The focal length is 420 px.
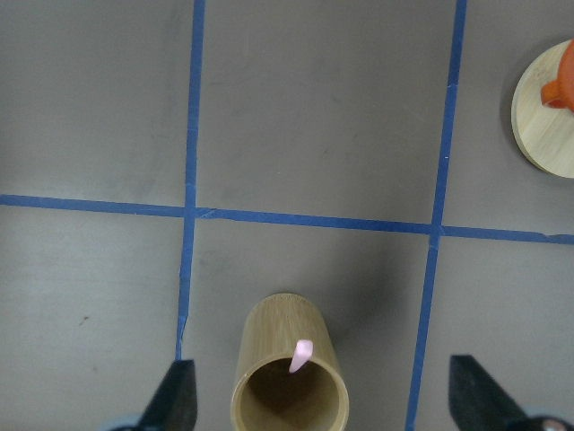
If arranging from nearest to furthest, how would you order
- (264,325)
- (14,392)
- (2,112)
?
(264,325), (2,112), (14,392)

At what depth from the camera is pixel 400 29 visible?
0.377m

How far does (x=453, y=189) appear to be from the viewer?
0.397m

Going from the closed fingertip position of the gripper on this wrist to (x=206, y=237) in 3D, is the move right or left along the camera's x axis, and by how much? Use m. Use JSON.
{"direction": "left", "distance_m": 0.089}

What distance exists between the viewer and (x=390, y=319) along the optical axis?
16.19 inches

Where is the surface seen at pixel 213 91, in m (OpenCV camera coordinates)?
(-0.068, -0.112, 0.377)

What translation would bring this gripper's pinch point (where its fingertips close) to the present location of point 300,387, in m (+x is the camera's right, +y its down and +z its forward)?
(-0.002, 0.093, 0.207)

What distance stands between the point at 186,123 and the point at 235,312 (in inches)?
7.23

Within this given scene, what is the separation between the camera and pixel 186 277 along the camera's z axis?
398 millimetres

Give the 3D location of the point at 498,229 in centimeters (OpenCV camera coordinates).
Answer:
(20.3, 1.3, 40.4)

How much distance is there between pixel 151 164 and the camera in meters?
0.383

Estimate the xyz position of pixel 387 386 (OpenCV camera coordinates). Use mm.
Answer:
(99, 172, 420)

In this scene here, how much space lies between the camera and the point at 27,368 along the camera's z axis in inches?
15.88

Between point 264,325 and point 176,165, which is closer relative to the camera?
point 264,325

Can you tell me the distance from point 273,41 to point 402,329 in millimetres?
299

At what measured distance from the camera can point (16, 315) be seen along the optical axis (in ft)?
1.301

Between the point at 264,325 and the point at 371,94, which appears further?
the point at 371,94

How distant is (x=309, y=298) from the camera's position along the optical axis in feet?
1.330

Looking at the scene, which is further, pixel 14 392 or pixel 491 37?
pixel 14 392

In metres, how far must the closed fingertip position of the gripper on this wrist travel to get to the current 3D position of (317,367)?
0.214

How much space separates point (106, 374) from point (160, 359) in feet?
0.180

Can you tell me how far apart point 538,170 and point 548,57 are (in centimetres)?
10.2

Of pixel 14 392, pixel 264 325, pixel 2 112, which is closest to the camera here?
pixel 264 325

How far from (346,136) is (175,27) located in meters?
0.181

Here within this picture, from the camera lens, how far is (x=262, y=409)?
1.090 ft

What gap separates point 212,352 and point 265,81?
0.263m

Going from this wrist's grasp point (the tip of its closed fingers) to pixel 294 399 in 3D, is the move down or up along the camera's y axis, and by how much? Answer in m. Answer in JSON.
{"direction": "down", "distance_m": 0.098}
